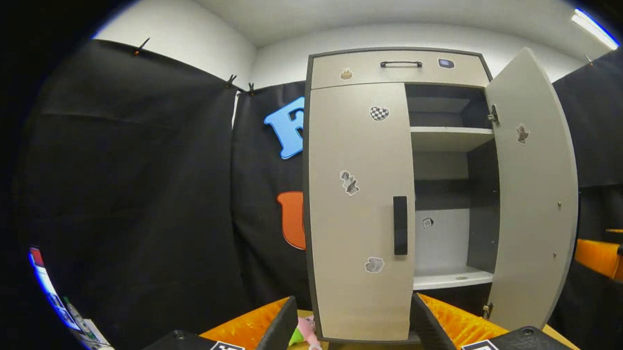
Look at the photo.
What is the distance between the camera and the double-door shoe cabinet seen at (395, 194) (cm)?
47.5 cm

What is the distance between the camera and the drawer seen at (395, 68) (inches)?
20.3 in

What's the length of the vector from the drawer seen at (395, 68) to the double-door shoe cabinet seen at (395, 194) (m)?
0.393 m

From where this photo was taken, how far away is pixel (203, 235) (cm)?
88.5 cm

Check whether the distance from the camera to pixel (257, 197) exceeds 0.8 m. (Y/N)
Y

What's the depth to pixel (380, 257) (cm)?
46.9 cm

